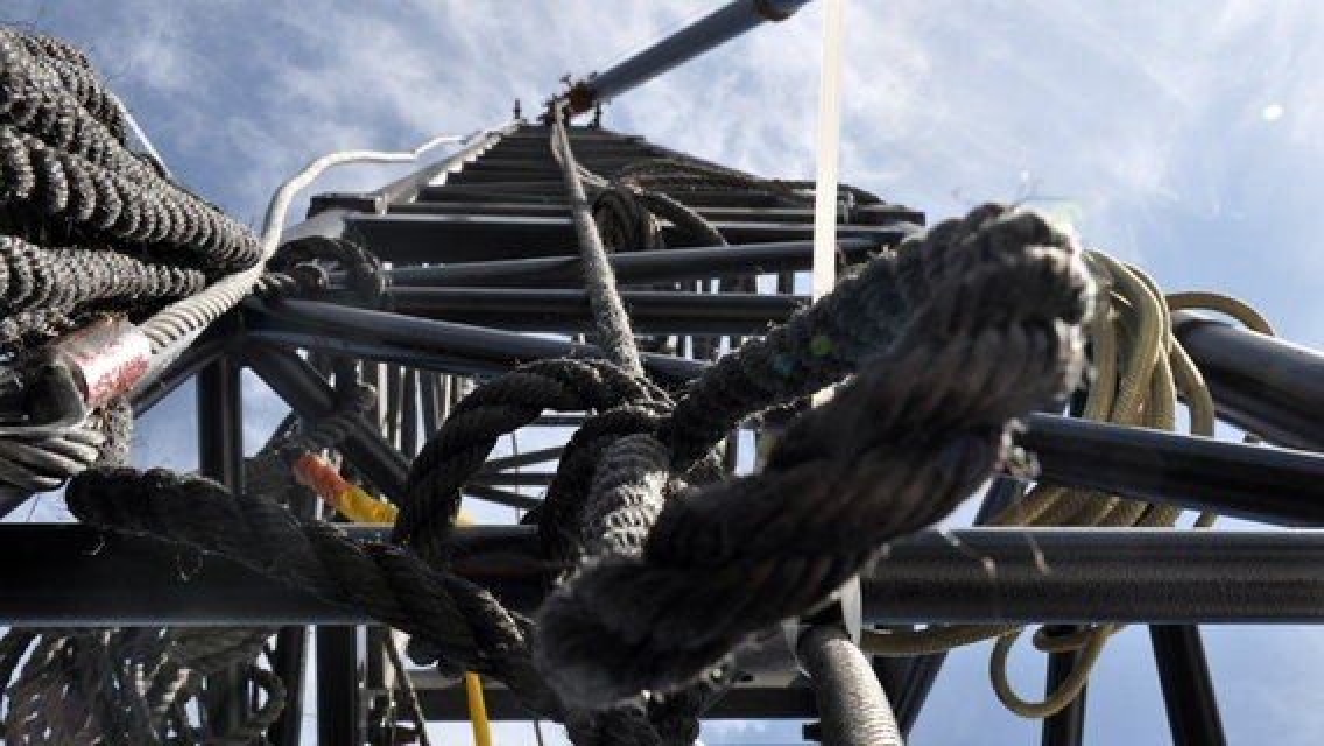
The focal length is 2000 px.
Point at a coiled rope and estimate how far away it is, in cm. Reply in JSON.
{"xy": [1113, 397], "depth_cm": 252.3}
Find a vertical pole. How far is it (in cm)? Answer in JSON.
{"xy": [227, 474], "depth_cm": 297.4}
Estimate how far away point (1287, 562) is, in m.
1.948
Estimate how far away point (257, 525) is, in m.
1.820
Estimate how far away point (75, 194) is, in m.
2.010
